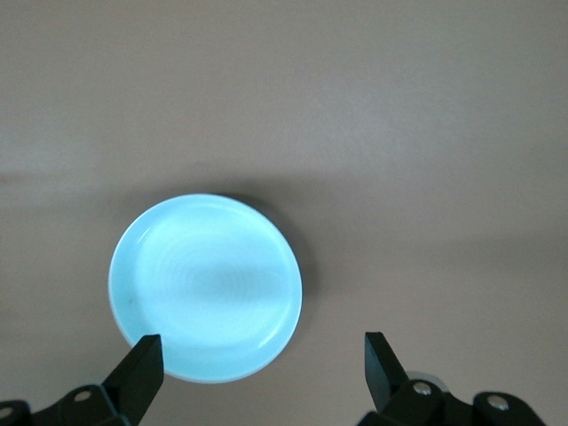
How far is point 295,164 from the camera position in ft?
1.046

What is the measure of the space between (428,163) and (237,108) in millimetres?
181

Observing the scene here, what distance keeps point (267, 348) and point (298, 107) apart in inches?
9.09

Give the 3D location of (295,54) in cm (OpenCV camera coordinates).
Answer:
(0.9, -14.2, 30.4)

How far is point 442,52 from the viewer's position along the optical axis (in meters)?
0.298

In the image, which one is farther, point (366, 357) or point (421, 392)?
point (366, 357)

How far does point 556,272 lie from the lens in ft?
1.052

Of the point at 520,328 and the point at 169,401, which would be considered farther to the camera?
the point at 169,401

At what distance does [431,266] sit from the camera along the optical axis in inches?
12.84

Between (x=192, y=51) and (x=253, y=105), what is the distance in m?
0.073

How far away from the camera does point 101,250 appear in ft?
1.119

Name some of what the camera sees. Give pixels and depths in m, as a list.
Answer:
- plate [206,287]: 0.341 m

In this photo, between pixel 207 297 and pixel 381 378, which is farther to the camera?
pixel 207 297

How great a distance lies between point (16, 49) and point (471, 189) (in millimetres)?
440

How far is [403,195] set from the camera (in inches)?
12.50

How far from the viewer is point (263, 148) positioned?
31.8cm

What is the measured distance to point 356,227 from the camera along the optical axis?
0.324 m

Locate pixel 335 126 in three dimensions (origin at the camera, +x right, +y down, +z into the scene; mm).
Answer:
(45, -80, 312)
